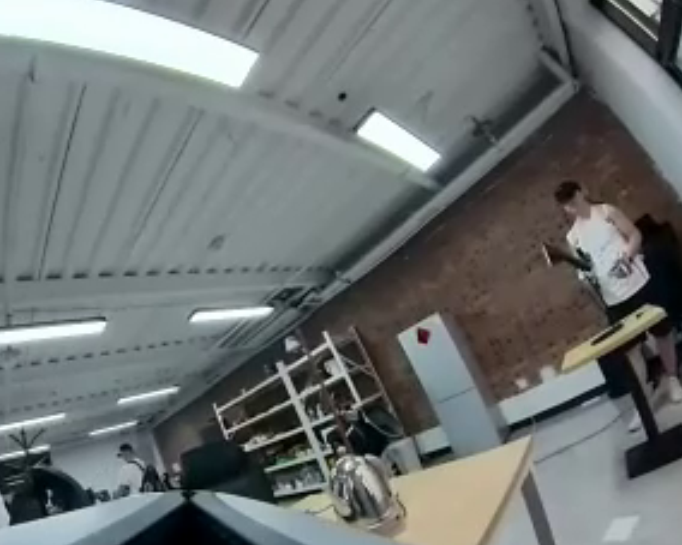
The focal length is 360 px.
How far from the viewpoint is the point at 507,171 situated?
10.479 feet

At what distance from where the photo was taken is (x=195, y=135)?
1.678 metres

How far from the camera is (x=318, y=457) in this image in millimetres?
3533

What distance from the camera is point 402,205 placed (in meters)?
3.650

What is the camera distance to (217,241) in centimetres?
253.0

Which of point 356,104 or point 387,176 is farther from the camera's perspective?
point 387,176

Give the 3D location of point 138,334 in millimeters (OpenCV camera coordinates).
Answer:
(-1914, 578, 3082)

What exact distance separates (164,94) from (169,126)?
327mm

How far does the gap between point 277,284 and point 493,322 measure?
1934mm

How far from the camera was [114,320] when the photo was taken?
261.0cm

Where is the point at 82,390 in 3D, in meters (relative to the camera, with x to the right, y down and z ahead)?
(-2.653, 1.222, 3.028)

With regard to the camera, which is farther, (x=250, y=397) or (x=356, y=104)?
(x=250, y=397)

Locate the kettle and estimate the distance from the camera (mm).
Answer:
(363, 486), 630 mm

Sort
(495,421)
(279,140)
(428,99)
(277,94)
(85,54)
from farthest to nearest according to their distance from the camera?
(495,421) > (428,99) > (279,140) > (277,94) > (85,54)

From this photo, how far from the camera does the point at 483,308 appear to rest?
329.1 centimetres

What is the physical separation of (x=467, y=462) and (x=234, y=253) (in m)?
2.305

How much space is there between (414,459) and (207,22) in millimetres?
3429

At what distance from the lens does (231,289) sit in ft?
9.764
